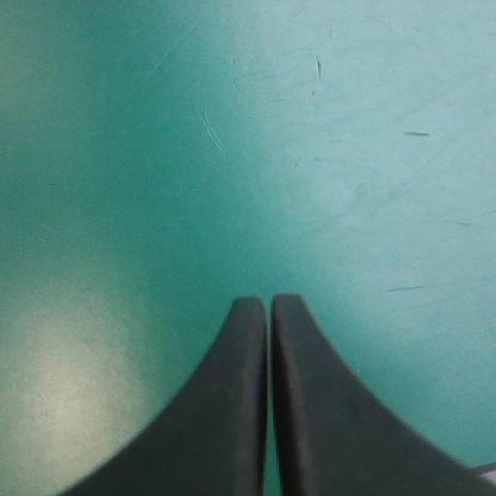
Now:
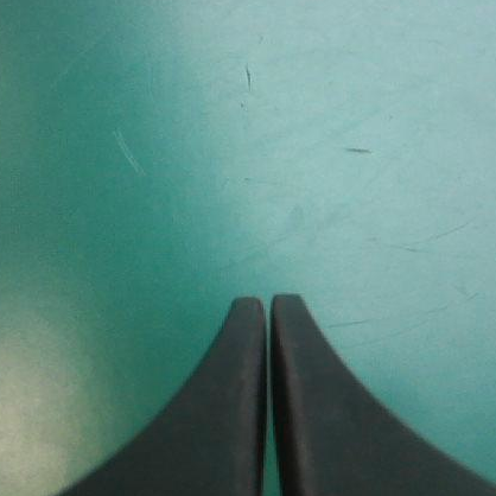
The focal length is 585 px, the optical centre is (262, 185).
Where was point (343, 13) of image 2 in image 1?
[406, 8]
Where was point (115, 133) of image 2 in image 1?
[201, 117]
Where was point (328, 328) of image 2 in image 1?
[387, 291]
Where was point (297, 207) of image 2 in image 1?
[361, 184]
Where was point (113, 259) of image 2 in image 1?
[200, 227]
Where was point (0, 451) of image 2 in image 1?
[109, 384]
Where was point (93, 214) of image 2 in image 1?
[183, 187]
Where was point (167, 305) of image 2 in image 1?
[247, 267]
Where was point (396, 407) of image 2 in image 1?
[448, 361]
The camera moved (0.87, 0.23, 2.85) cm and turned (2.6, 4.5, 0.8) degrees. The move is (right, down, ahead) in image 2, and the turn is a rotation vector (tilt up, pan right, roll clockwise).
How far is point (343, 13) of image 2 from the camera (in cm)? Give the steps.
Match in image 1: (406, 8)
Lens distortion: small
Without the rotation = (406, 8) rotated by (-2.6, -4.5, -0.8) degrees = (354, 38)
Shift in y = 38 − 13 = 25 px
Pixels from centre = 38 − 185 = -147 px
Depth = (focal length × move down − pixels from centre × move ahead) / shift = (585 × 0.23 − (-147) × 2.85) / 25 = (134.55 − (-418.95)) / 25 = 553.5 / 25 = 22.1 cm
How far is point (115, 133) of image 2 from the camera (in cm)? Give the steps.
Match in image 1: (201, 117)
Lens distortion: small
Without the rotation = (201, 117) rotated by (-2.6, -4.5, -0.8) degrees = (154, 144)
Shift in x = 154 − 115 = 39 px
Pixels from centre = 154 − 262 = -108 px
Depth = (focal length × move right − pixels from centre × move ahead) / shift = (585 × 0.87 − (-108) × 2.85) / 39 = (508.95 − (-307.8)) / 39 = 816.75 / 39 = 20.9 cm
